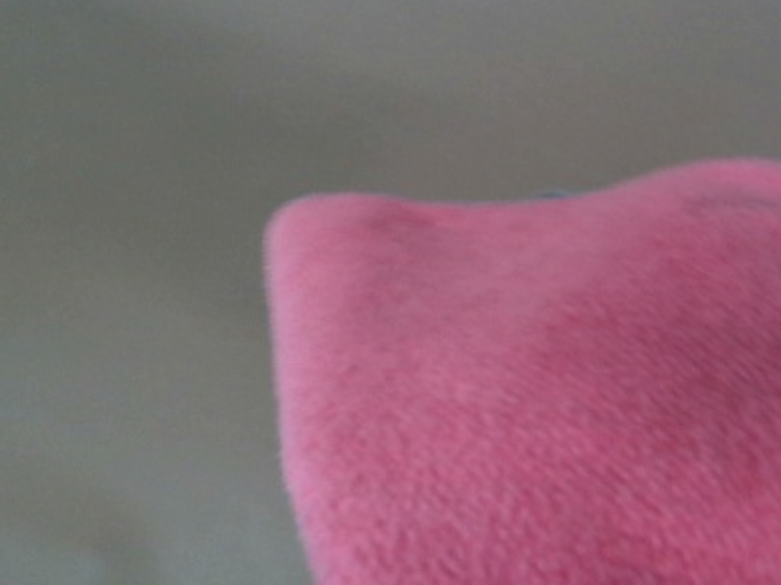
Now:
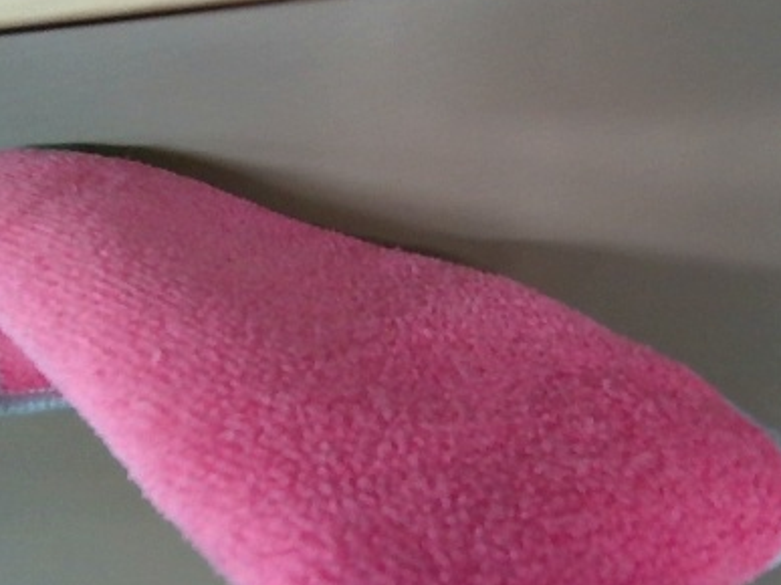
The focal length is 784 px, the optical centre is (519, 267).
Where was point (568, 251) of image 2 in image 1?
[683, 65]
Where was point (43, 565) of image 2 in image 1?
[342, 145]
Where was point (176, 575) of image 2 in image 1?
[410, 175]
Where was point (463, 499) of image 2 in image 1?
moved
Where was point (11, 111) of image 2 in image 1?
out of view
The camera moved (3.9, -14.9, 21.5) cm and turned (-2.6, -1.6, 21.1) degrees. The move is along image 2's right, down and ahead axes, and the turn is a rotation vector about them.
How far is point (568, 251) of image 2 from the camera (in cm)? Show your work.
Same point in image 1: (683, 65)
Lens distortion: small
With the camera's turn undone = (683, 65) rotated by (2.6, 1.6, -21.1) degrees = (616, -24)
Parallax in y = -24 - 251 = -275 px
Pixels from centre = -24 - 267 = -291 px
Depth = (focal length * move down - pixels from centre * move ahead) / parallax = (784 * (-14.9) - (-291) * 21.5) / (-275) = (-11681.6 - (-6256.5)) / (-275) = -5425.1 / (-275) = 19.7 cm
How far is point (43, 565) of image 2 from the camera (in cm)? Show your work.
Same point in image 1: (342, 145)
Lens distortion: small
With the camera's turn undone = (342, 145) rotated by (2.6, 1.6, -21.1) degrees = (325, 178)
Parallax in y = 178 - 565 = -387 px
Pixels from centre = 178 - 267 = -89 px
Depth = (focal length * move down - pixels from centre * move ahead) / parallax = (784 * (-14.9) - (-89) * 21.5) / (-387) = (-11681.6 - (-1913.5)) / (-387) = -9768.1 / (-387) = 25.2 cm
